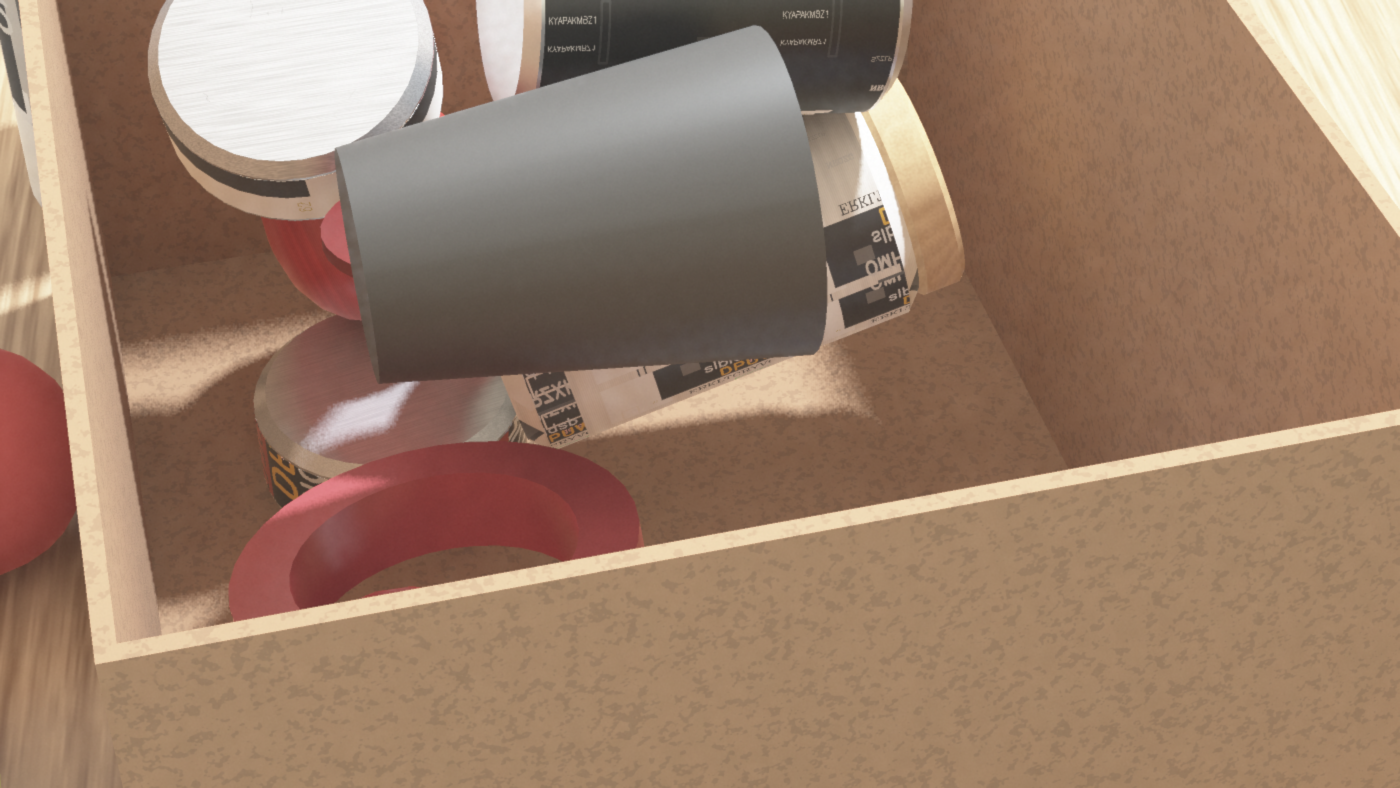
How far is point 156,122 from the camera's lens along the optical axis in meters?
0.899

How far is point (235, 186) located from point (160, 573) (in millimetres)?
128

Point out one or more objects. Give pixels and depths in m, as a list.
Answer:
- can (287,91): 0.782 m

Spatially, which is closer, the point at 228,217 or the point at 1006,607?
the point at 1006,607

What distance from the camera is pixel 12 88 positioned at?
942mm

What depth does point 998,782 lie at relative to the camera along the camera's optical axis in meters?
0.598

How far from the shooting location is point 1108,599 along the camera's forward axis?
56.6 centimetres

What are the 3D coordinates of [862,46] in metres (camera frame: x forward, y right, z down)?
(0.736, 0.045, -0.096)

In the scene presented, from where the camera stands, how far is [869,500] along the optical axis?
2.787 feet

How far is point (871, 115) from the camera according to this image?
78.5cm

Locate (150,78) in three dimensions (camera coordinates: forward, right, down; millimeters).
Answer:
(788, -163, -93)

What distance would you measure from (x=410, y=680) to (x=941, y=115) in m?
0.455

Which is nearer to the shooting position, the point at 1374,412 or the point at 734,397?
the point at 1374,412

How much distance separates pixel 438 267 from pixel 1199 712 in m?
0.207

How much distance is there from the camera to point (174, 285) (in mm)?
932

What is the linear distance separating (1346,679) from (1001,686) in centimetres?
8.7

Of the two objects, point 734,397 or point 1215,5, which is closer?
point 1215,5

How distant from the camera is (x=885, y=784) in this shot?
58.8 cm
